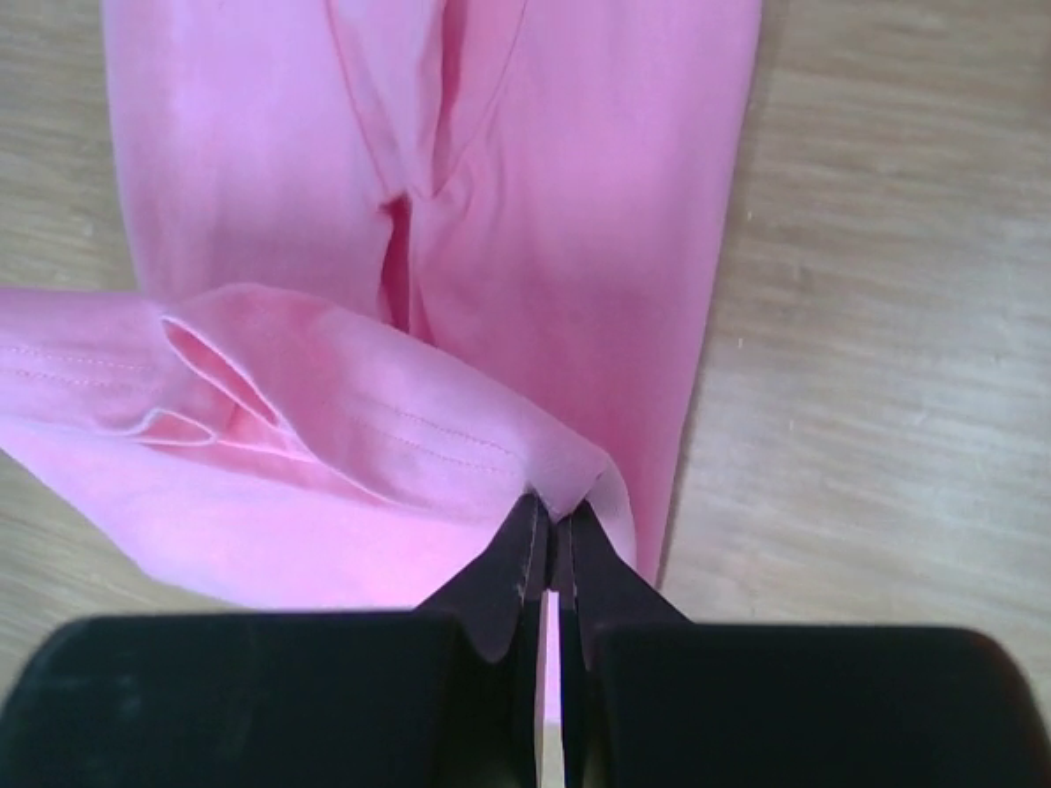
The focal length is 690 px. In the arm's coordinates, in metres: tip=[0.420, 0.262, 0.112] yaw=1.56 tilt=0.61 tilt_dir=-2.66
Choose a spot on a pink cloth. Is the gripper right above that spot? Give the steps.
Pink cloth: pixel (425, 221)
Where the gripper would land: (640, 395)
Error right in the image ~ -0.070 m
Error up in the image ~ 0.053 m
Image right, in the arm's axes = (cos(yaw), sin(yaw)) = (cos(1.56), sin(1.56)) = (0.011, 1.000)
Image up, in the arm's axes = (-sin(yaw), cos(yaw)) = (-1.000, 0.011)
Move = error right * image right + error up * image up = -0.070 * (0.011, 1.000) + 0.053 * (-1.000, 0.011) = (-0.054, -0.069) m
Target = tip + move = (0.420, 0.262) + (-0.054, -0.069) = (0.366, 0.193) m
Length of the move = sqrt((-0.054)**2 + (-0.069)**2) = 0.088 m
Lined up (within 0.02 m)? 0.088 >= 0.02, so no
